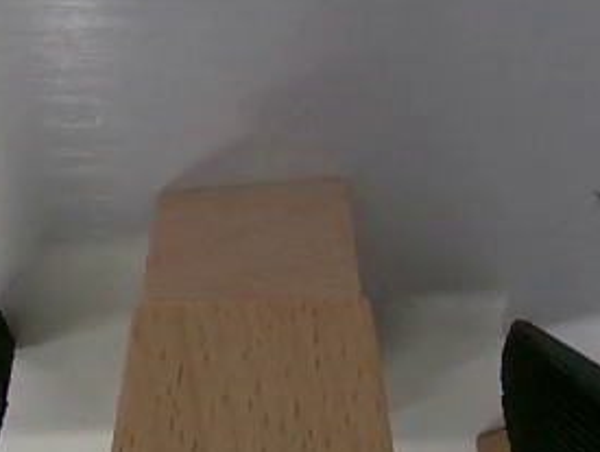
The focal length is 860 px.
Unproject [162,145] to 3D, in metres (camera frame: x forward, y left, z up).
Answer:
(0.127, 0.020, 0.012)

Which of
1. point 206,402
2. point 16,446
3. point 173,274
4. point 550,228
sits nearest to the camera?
point 206,402

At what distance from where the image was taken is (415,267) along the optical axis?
144 mm

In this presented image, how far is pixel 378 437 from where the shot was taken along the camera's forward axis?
8.8 centimetres

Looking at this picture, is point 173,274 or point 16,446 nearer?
point 173,274

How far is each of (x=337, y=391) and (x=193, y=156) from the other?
50 millimetres

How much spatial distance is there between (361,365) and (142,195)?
5.2cm

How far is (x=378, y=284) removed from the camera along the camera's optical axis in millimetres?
146

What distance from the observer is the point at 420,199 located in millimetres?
135

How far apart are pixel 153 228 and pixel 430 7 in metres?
0.050

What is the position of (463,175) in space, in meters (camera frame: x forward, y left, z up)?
(0.132, -0.025, 0.008)

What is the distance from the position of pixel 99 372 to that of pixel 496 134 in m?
0.083

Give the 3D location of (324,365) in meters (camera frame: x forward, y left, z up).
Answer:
(0.095, -0.003, -0.016)

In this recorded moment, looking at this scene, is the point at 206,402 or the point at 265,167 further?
the point at 265,167

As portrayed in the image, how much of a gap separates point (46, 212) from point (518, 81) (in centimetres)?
7.4

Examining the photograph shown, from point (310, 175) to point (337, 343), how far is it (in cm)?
3.9

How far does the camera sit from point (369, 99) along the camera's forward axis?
12.3 cm

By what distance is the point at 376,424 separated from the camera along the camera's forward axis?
3.52 inches

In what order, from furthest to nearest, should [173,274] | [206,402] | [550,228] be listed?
[550,228] > [173,274] > [206,402]

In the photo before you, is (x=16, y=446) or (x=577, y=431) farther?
(x=16, y=446)

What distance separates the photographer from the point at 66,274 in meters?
0.142

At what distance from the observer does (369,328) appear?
10.0 centimetres

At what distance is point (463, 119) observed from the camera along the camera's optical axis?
0.126 metres
